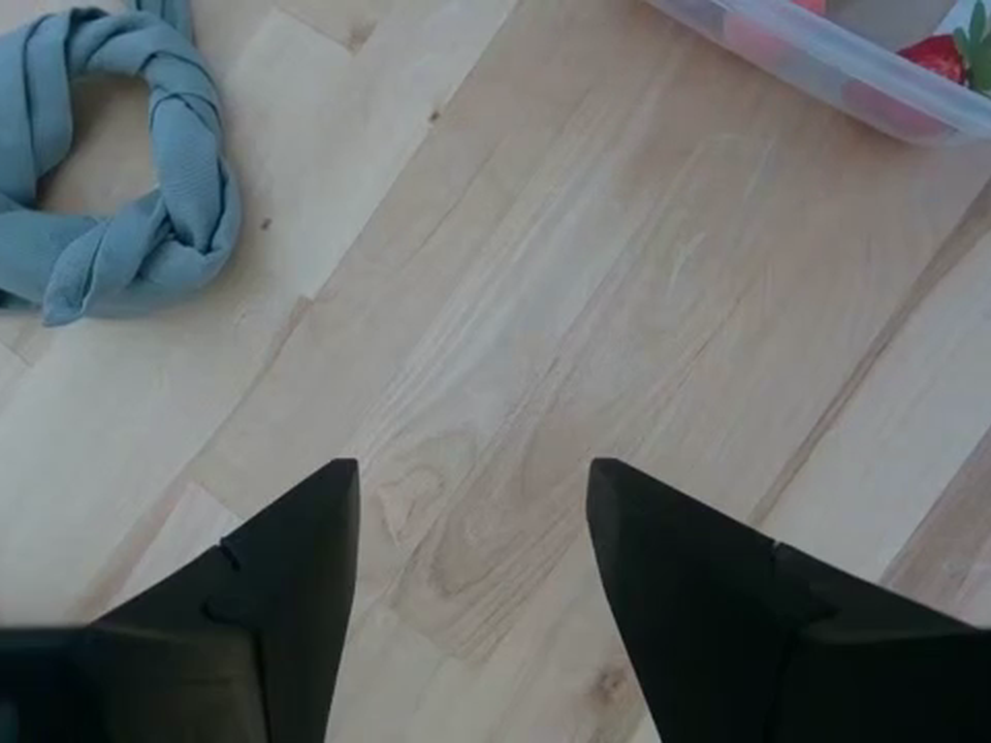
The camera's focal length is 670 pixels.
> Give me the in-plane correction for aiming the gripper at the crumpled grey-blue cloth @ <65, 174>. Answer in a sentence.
Move 0.172 m to the left and 0.040 m up.
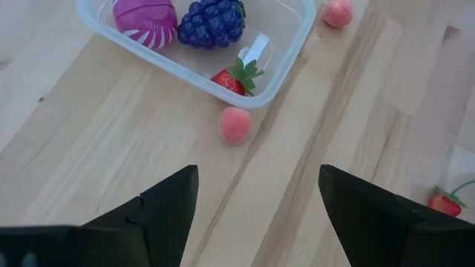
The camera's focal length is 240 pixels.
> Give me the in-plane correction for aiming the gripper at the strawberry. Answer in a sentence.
Move 0.018 m to the left and 0.031 m up.
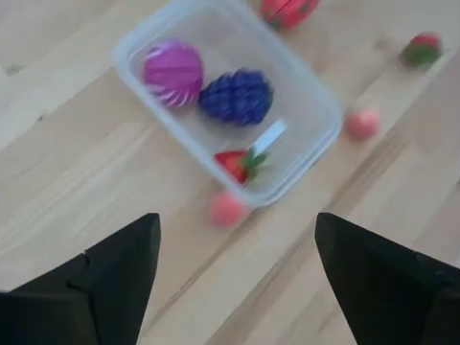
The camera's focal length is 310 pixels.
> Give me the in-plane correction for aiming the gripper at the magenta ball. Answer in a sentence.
Move 0.044 m to the left and 0.049 m up.
